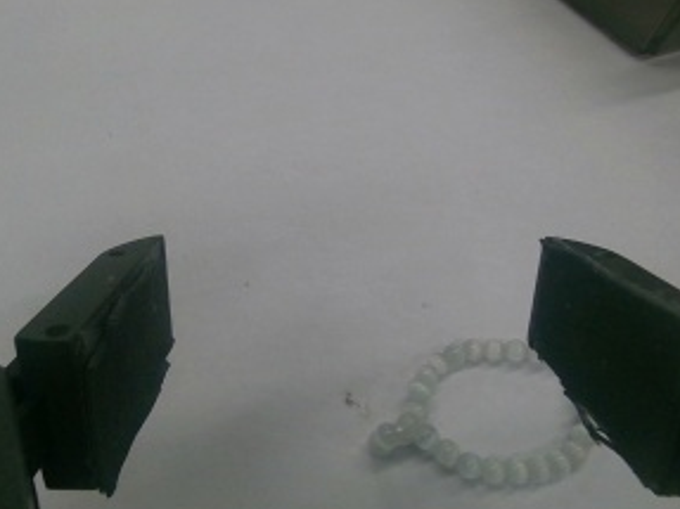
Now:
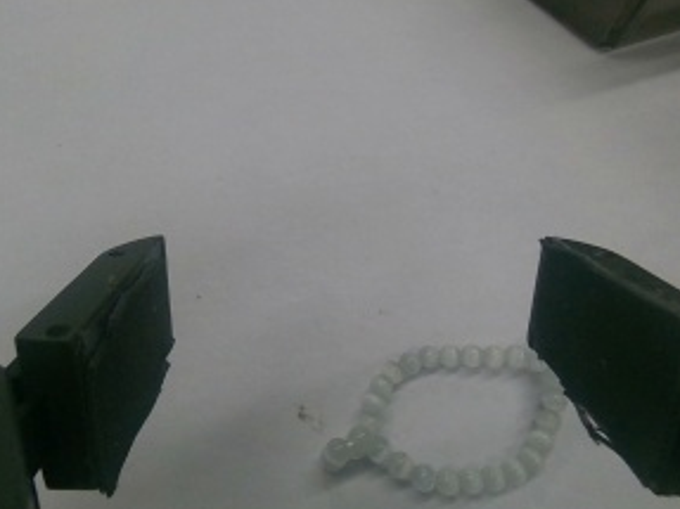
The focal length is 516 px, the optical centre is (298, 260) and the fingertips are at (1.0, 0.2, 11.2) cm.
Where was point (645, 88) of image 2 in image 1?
out of view
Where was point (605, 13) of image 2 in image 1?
[646, 20]
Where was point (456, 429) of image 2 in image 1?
[500, 420]
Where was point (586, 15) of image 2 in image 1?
[626, 22]
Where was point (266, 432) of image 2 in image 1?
[308, 416]
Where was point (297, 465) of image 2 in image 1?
[345, 448]
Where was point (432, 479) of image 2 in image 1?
[478, 467]
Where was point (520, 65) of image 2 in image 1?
[558, 70]
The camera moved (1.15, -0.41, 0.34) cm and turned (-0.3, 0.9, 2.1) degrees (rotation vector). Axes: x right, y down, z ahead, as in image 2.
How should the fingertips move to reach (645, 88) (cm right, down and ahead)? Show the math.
Match in image 1: out of view, so can't triangulate
Depth by eye ≈ 22.2 cm
Right of the camera ≈ 15.1 cm
Down from the camera ≈ -7.5 cm
From the fingertips = (right, down, depth) − fingertips = (15.1, -7.5, 22.2) − (1.0, 0.2, 11.2) = (14.1, -7.7, 11.0) cm
Is that point where the fingertips would close? no
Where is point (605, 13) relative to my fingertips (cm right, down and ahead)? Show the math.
Match in image 1: (646, 20)
Lens distortion: small
Corrected for the turn = (646, 20) rotated by (0.3, -0.9, -2.1) degrees = (626, 7)
Parallax in x = 626 − 605 = 21 px
Pixels from centre = 626 − 298 = 328 px
Depth = (focal length × move right − pixels from centre × move ahead) ÷ parallax = (516 × 1.15 − 328 × 0.34) ÷ 21 = (593.4 − 111.52) ÷ 21 = 481.88 ÷ 21 = 22.9 cm
Right of the camera ≈ 13.8 cm
Down from the camera ≈ -11.1 cm
From the fingertips = (right, down, depth) − fingertips = (13.8, -11.1, 22.9) − (1.0, 0.2, 11.2) = (12.8, -11.3, 11.7) cm
Is that point where the fingertips would close? no
